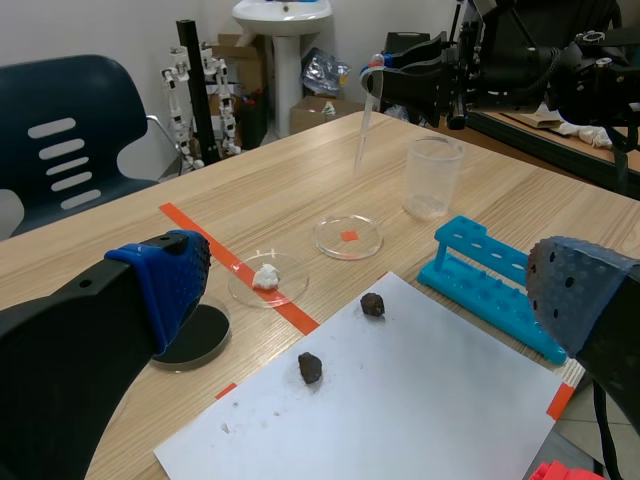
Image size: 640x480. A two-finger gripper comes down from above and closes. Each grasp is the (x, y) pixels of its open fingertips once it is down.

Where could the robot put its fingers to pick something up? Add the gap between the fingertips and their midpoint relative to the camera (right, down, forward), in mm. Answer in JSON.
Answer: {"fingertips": [[287, 372], [331, 372]], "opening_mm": 40, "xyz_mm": [-13, 112, 352]}

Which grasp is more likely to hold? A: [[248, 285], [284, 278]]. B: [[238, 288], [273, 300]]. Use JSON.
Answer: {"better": "A", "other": "misses"}

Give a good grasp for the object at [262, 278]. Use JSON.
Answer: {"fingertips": [[244, 283], [287, 279]]}

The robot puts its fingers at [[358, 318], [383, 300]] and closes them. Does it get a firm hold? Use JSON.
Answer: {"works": true}

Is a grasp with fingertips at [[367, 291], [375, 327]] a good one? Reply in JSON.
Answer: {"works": true}

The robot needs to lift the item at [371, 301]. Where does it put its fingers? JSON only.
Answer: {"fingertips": [[359, 327], [390, 297]]}

